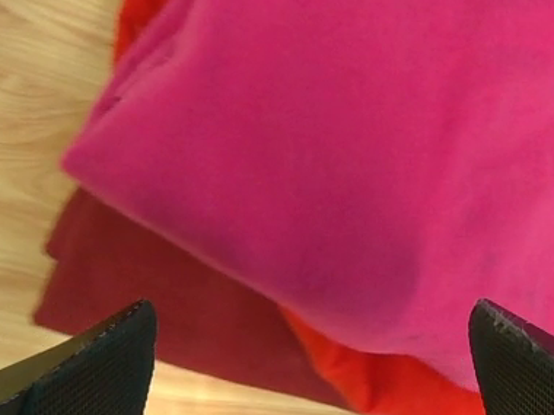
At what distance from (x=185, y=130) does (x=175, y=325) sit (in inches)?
4.26

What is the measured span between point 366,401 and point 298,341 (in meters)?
0.038

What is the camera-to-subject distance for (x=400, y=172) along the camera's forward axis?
183 mm

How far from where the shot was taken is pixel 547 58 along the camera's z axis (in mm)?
216

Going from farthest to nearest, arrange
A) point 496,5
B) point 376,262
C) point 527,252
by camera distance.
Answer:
point 527,252 > point 496,5 > point 376,262

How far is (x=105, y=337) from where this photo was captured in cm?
11.7

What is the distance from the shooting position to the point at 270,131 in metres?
0.161

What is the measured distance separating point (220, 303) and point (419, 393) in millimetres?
95

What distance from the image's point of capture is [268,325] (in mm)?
234

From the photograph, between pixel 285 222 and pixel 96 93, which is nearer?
pixel 285 222

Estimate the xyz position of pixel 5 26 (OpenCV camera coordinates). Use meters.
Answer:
(-0.102, -0.068, 0.223)

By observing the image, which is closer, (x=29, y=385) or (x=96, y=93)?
(x=29, y=385)

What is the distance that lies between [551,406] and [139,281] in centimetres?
16.8

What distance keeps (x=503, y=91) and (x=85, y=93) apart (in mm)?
163

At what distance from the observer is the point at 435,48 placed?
19.0cm

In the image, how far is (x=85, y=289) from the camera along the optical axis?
0.225 m

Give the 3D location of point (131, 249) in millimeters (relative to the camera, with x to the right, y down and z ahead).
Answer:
(-57, 17, 226)

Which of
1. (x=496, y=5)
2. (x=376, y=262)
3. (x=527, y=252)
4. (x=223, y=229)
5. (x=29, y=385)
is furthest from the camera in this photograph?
(x=527, y=252)

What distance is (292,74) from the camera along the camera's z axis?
0.165 metres

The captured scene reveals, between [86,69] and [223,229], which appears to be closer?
[223,229]

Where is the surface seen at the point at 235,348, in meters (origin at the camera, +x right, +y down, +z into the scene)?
(-0.017, 0.059, 0.236)

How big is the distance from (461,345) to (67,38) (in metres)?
0.195

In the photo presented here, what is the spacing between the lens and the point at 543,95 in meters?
0.220
